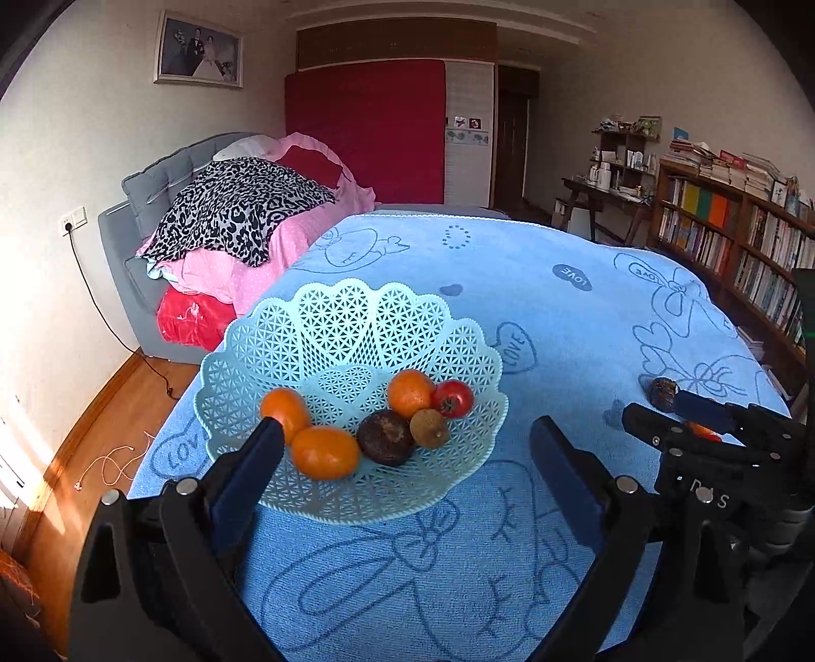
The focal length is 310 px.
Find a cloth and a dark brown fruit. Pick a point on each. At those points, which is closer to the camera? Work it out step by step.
Cloth: pixel (468, 578), depth ≈ 13.5 cm
Dark brown fruit: pixel (383, 435), depth ≈ 19.7 cm
Compare the depths: 13.5 < 19.7
Closer to the camera: cloth
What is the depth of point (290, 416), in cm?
19.3
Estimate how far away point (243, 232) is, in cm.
100.3
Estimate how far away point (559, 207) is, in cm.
299.5
